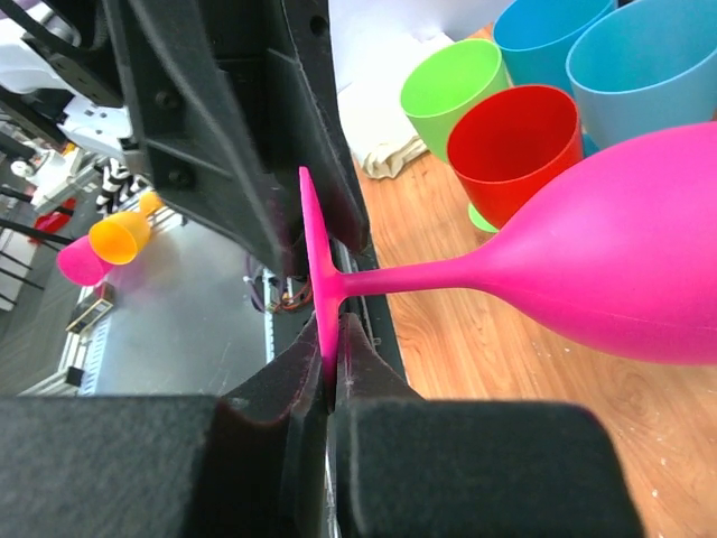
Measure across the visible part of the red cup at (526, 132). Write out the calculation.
Physical span ≈ 8.4 cm
Endpoints: (464, 186), (570, 96)
Apparent span = sqrt((570 - 464)^2 + (186 - 96)^2) = 139 px
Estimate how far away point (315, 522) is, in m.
0.08
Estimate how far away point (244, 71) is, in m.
0.17
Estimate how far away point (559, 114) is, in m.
0.28
